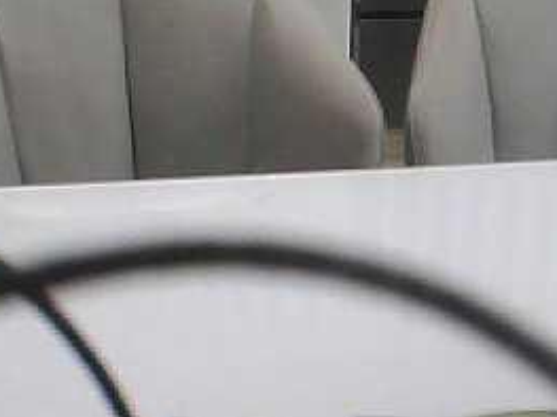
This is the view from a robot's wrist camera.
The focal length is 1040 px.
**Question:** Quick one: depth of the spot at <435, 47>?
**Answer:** It's 114.5 centimetres away.

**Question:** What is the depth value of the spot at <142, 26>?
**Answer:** Around 114.9 centimetres.

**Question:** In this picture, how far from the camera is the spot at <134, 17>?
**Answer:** It's about 115.1 centimetres away.

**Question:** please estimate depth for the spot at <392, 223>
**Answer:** I'd estimate 78.6 centimetres.

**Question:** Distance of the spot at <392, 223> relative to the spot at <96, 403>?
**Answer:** I'd say 32.3 centimetres.

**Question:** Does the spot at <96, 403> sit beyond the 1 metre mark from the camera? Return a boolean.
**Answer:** false

